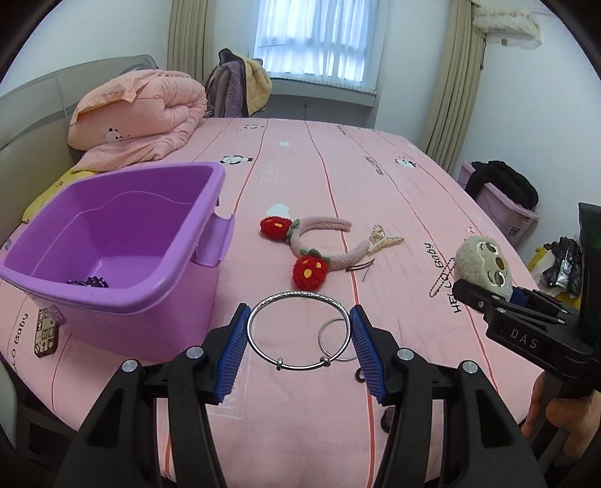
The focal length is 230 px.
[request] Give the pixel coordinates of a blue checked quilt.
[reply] I don't see any blue checked quilt in this image.
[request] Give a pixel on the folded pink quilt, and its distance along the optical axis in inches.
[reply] (139, 113), 25.1 inches
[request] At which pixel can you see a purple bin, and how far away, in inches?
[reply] (124, 233), 13.6 inches
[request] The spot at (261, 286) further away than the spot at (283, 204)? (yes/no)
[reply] no
